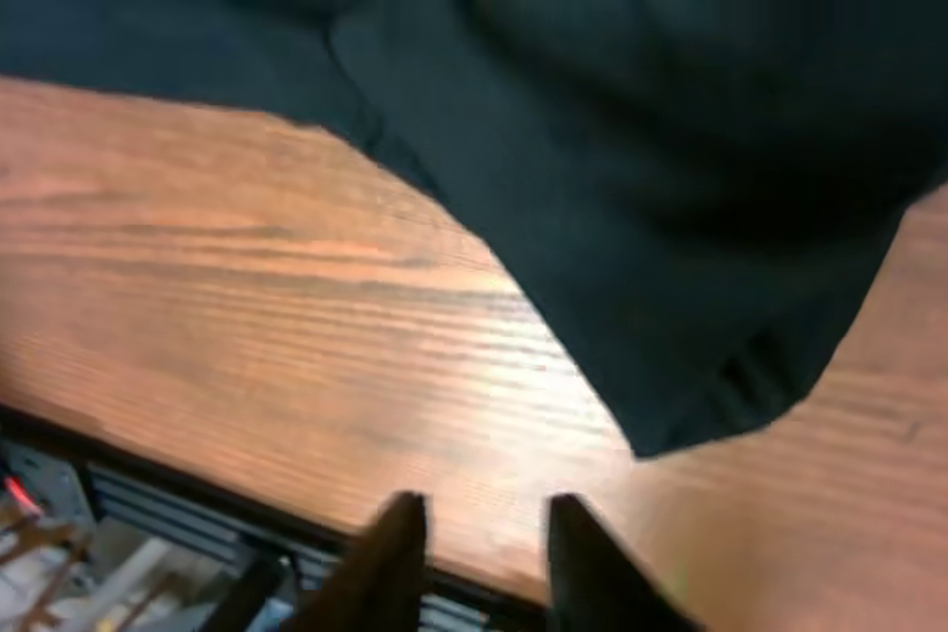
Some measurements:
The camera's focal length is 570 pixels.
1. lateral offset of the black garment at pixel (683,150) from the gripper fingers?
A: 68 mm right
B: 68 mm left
A
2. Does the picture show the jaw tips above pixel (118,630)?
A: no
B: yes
B
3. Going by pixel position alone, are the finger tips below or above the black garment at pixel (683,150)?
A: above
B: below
B
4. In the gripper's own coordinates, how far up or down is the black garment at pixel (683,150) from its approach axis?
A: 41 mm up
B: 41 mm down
A
